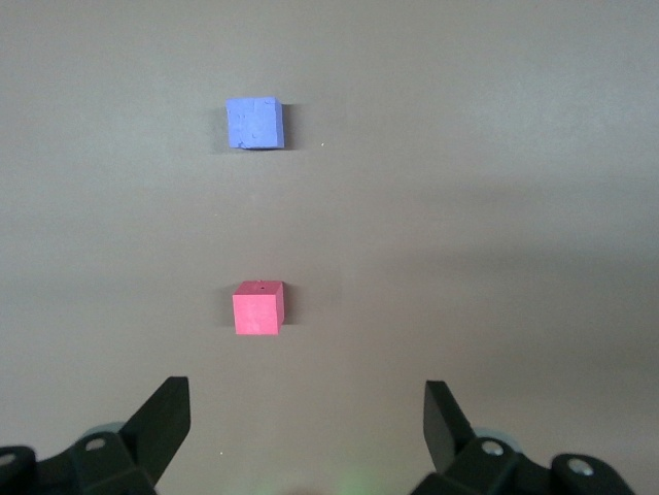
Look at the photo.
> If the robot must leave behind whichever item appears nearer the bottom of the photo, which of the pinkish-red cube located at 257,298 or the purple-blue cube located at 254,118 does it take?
the purple-blue cube
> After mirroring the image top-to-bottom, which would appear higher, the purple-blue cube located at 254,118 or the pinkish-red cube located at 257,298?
the pinkish-red cube
